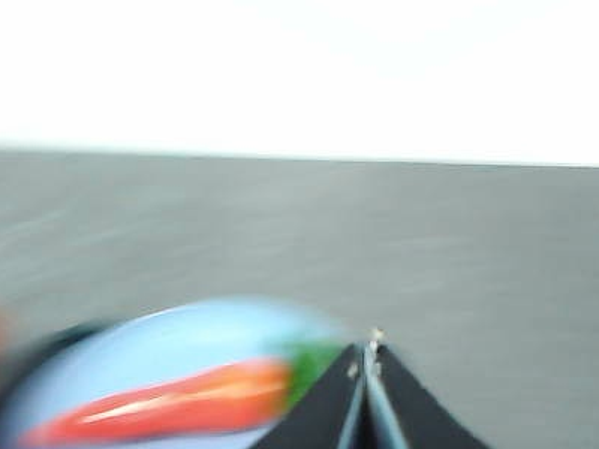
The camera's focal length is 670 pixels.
Tell me the distance between point (44, 336) and the carrot near (157, 401). Report lengths in cm. Format: JSON
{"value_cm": 17}
Which is nearer to us in this shot, point (301, 318) or the plate near (101, 374)? Format: JSON
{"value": "plate near (101, 374)"}
From where the camera is, is the carrot near (157, 401) the more distant one compared to point (90, 60)? Format: JSON
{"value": false}
Which is further into the scene, point (291, 446) or point (339, 228)? Format: JSON
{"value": "point (339, 228)"}
How far do you reckon the plate near (101, 374) is from point (339, 228) (cm)? Format: JSON
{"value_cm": 27}
Next: point (244, 373) or point (44, 336), which is closer to the camera? Format: JSON
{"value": "point (244, 373)"}
So how far away from us is point (232, 139) in this picture (cm)? Format: JSON
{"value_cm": 84}
